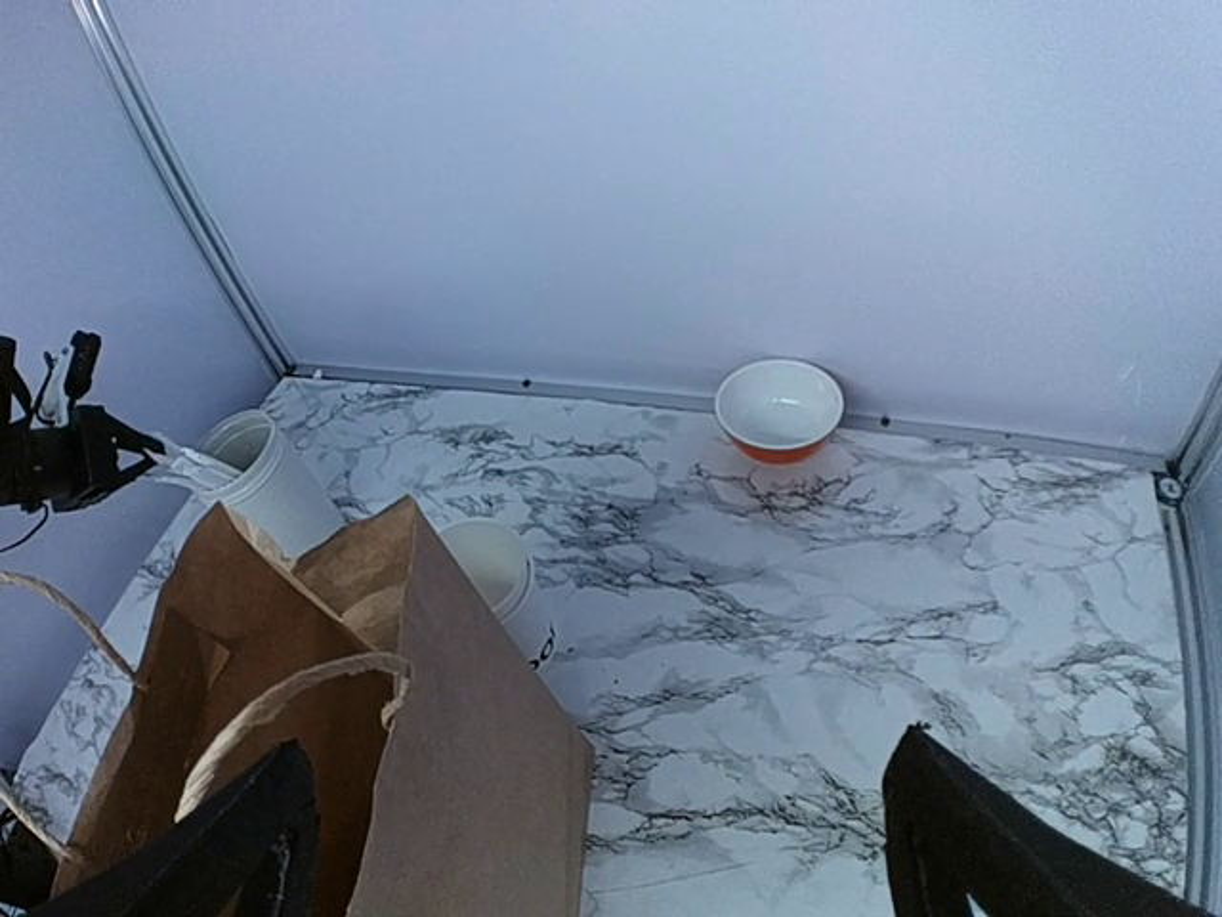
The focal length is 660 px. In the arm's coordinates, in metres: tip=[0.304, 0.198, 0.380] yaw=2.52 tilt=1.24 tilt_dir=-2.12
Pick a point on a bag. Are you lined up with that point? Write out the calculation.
Bag: at (451, 812)
Where the gripper would land if lowered straight down: below the picture
Offset right in the picture ≈ -0.077 m
Offset up in the picture ≈ 0.025 m
Picture right, in the arm's axes = (cos(yaw), sin(yaw)) = (cos(2.52), sin(2.52)) = (-0.813, 0.582)
Picture up, in the arm's axes = (-sin(yaw), cos(yaw)) = (-0.582, -0.813)
Move = offset right × picture right + offset up × picture up = -0.077 × (-0.813, 0.582) + 0.025 × (-0.582, -0.813) = (0.048, -0.065) m
Goal = tip + move = (0.304, 0.198) + (0.048, -0.065) = (0.352, 0.133) m
Distance to move = √(0.048² + (-0.065)²) = 0.081 m
Lined up (within 0.02 m)? 0.081 ≥ 0.02, so no
